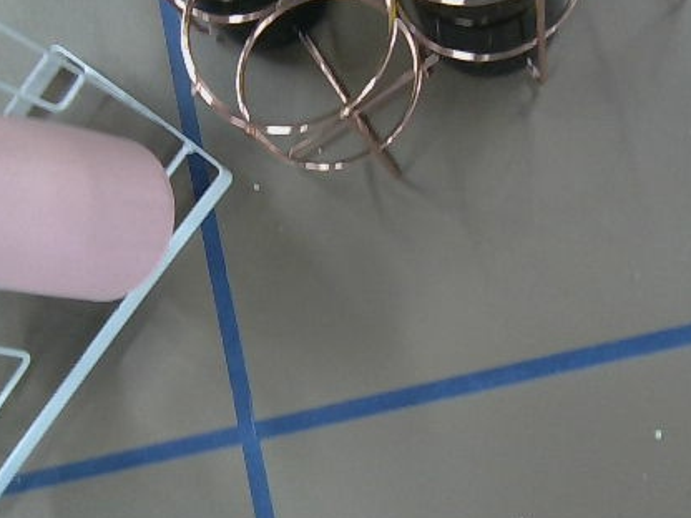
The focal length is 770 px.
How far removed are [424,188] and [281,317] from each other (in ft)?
0.33

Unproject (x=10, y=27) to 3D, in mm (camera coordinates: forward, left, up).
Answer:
(465, 197, 137)

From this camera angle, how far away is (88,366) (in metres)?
0.42

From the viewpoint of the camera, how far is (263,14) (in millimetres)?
375

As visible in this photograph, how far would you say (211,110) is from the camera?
42.8cm

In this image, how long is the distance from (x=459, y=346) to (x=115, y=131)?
225 mm

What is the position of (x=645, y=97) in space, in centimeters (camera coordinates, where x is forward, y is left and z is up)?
(37.2, -14.8, 8.0)

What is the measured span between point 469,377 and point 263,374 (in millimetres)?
106

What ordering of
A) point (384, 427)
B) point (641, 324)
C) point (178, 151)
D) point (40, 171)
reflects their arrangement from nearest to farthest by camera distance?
point (40, 171)
point (641, 324)
point (384, 427)
point (178, 151)

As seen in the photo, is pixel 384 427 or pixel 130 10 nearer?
pixel 384 427

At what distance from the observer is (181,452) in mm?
406

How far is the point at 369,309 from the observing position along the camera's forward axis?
0.39 m

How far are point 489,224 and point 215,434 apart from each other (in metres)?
0.18

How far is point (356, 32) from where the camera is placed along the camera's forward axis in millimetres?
413

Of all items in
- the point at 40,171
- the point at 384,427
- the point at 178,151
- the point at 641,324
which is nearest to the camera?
the point at 40,171

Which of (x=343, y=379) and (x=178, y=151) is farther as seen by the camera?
(x=178, y=151)

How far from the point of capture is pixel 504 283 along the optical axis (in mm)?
377

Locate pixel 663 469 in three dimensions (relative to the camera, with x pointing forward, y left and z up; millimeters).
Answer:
(350, -147, -97)

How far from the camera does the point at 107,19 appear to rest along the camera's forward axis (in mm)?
450

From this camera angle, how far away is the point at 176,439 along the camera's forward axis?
40.8 cm

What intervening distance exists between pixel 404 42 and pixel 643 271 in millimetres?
170

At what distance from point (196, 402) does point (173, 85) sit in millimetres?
174

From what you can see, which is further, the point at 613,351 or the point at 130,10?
the point at 130,10
